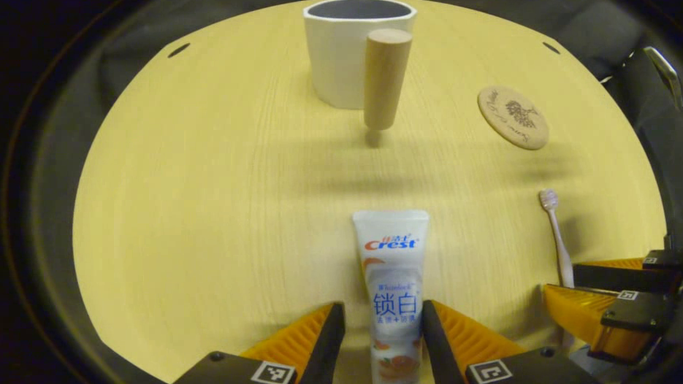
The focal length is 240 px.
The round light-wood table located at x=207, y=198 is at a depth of 184mm.
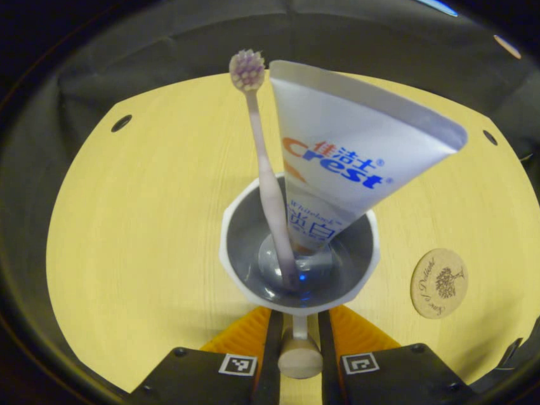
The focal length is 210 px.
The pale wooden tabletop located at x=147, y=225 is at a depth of 217mm.
